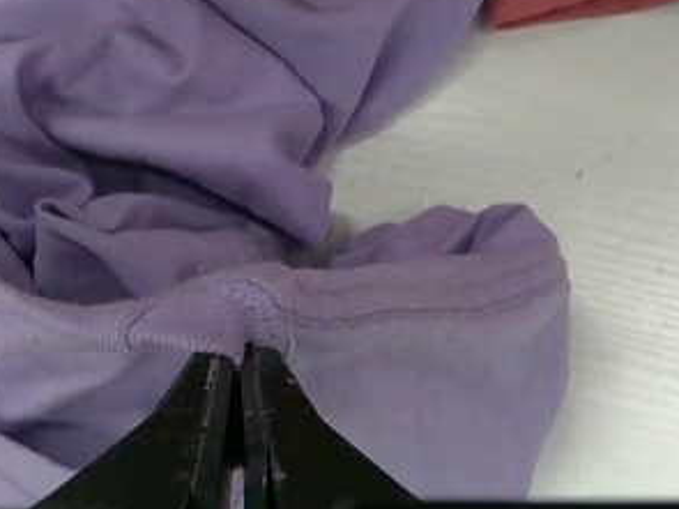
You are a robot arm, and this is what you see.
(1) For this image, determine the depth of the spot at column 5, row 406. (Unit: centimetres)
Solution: 24.1 cm
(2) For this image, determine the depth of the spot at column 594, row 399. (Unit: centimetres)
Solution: 28.4 cm
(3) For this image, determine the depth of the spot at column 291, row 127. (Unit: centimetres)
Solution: 27.5 cm
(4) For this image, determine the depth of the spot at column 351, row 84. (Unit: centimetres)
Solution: 27.8 cm
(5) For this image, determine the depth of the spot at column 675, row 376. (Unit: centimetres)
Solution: 28.2 cm
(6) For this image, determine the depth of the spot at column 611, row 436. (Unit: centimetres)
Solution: 28.3 cm
